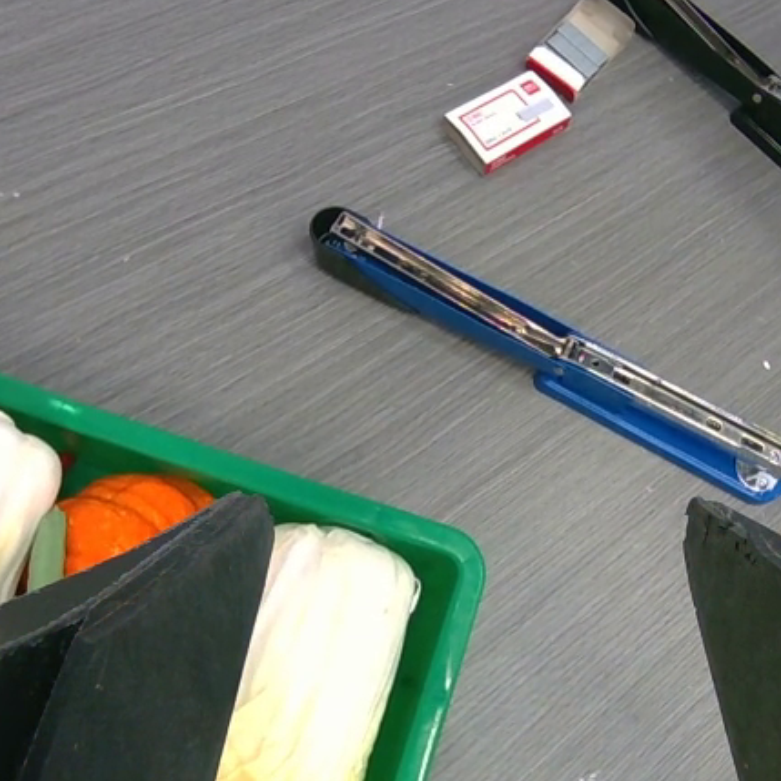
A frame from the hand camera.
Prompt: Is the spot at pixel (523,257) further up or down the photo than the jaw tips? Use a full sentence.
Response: The spot at pixel (523,257) is further up in the photo.

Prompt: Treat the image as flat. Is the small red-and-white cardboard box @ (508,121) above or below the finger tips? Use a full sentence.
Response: The small red-and-white cardboard box @ (508,121) appears above the finger tips in the image.

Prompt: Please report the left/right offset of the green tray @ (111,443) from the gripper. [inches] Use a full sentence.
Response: The sideways correction needed to align the end effector with the green tray @ (111,443) is 5.5 inches to the left.

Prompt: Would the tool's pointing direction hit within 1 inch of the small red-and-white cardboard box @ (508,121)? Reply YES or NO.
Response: NO

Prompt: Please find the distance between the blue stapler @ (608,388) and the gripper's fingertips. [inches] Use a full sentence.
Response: The separation between the fingertips and the blue stapler @ (608,388) measures 9.3 inches.

